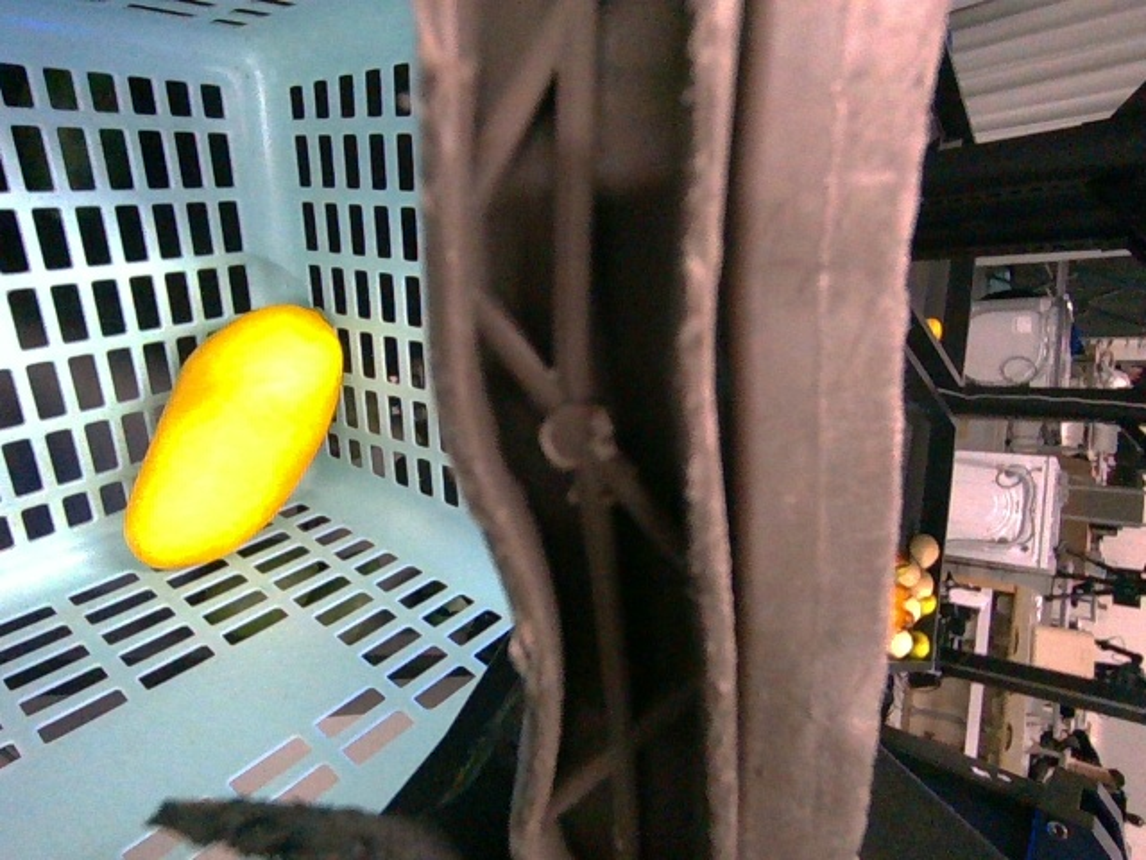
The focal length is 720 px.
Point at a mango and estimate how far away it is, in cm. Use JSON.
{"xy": [235, 432], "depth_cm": 27.5}
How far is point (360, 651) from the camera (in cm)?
26.2
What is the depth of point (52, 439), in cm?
27.1
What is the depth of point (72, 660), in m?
0.256
